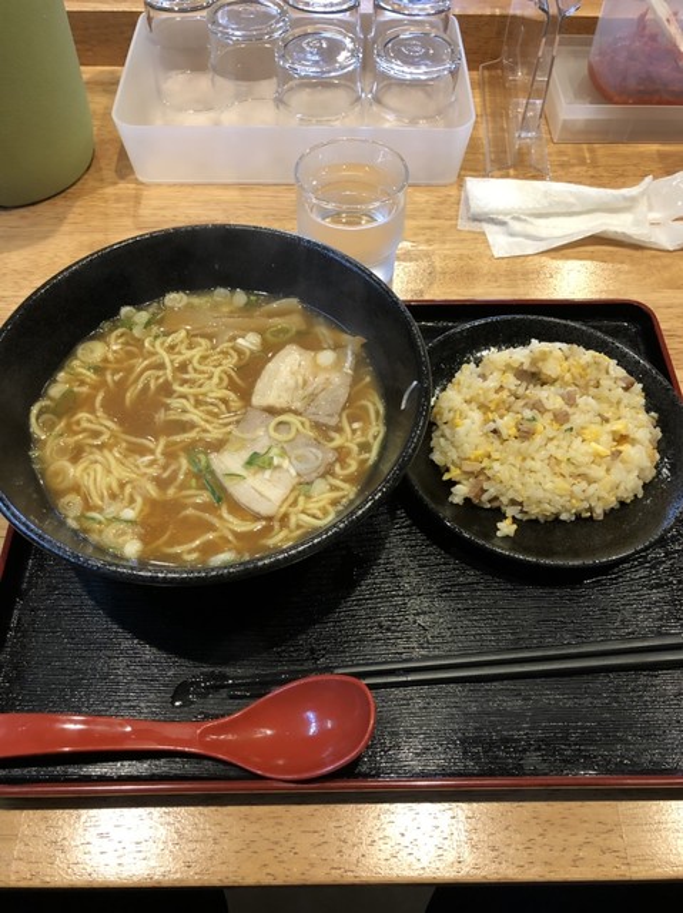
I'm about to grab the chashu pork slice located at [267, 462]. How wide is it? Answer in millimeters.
51 millimeters

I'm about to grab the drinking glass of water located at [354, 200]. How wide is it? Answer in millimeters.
72 millimeters

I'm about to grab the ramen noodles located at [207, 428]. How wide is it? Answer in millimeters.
173 millimeters

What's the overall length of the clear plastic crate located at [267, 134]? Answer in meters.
0.225 meters

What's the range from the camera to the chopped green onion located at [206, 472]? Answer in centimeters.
53.3 centimeters

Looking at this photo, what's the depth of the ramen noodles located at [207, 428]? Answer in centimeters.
54.7 centimeters

